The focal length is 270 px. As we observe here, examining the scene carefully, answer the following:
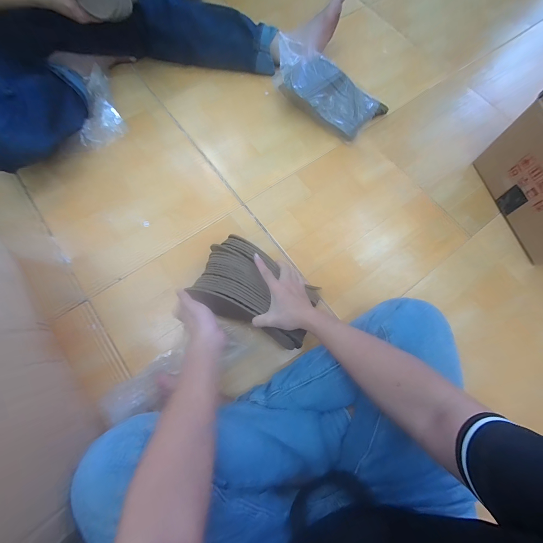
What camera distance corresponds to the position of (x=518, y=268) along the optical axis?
24.65 inches

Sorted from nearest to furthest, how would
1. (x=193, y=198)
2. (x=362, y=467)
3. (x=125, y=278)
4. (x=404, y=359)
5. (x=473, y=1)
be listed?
(x=404, y=359) → (x=362, y=467) → (x=125, y=278) → (x=193, y=198) → (x=473, y=1)

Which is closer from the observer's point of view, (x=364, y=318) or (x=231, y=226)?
(x=364, y=318)

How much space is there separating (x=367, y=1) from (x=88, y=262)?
1309 mm

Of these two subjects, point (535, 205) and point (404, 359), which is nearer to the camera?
point (404, 359)

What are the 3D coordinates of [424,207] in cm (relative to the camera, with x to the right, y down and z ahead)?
(38.9, -16.2, 67.9)

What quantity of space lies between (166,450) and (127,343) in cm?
33.8

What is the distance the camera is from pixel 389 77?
0.84 meters

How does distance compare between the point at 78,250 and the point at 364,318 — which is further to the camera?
the point at 78,250

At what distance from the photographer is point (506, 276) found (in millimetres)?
621

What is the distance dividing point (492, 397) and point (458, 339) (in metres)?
0.12

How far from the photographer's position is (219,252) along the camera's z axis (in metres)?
0.54

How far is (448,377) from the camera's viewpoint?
37.7 cm

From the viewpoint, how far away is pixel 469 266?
626 mm

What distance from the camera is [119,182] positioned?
65.4 cm

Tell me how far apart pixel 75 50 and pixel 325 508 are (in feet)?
3.77

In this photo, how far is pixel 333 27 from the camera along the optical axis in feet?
2.48

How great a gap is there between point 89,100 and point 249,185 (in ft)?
1.55

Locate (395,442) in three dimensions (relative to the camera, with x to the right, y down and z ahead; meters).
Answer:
(0.174, 0.240, 0.375)

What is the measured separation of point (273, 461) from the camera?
0.39 metres

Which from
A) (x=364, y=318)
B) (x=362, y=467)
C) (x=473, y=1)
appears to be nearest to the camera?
(x=362, y=467)

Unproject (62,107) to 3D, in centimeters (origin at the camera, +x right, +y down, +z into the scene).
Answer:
(-47.5, -37.3, 60.8)

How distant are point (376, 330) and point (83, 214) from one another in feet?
2.23
